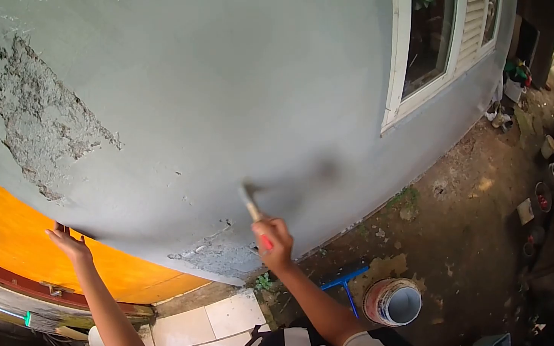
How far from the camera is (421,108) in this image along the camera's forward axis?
86.2cm

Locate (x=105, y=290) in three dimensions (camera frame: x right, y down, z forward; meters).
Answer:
(-0.379, 0.279, 0.374)

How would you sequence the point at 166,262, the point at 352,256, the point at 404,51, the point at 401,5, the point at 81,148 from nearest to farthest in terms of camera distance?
the point at 81,148 → the point at 401,5 → the point at 404,51 → the point at 166,262 → the point at 352,256

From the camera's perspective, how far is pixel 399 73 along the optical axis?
586 millimetres

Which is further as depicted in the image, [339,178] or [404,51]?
[339,178]

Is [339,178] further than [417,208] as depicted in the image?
No

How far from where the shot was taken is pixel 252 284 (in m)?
1.570

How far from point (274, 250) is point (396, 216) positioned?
1.496m

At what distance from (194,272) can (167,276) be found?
0.392 metres

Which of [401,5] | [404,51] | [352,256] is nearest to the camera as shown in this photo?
[401,5]

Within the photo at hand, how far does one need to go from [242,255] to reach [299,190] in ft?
1.537

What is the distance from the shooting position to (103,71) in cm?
23.4

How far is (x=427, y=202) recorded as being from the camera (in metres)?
1.602

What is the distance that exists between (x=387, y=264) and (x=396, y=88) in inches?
51.65

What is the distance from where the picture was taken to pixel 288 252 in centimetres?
53.5

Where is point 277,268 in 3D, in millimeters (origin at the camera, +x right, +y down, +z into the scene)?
(5, 223, 517)

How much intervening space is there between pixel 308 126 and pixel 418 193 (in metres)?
1.617

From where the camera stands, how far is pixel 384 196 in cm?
155.5

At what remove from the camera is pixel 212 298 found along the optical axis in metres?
1.550

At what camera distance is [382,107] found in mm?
652

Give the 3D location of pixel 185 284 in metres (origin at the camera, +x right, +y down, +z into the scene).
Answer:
(-0.638, 0.822, 1.471)

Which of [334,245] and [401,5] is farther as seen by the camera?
[334,245]

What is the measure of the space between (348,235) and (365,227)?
0.153 metres
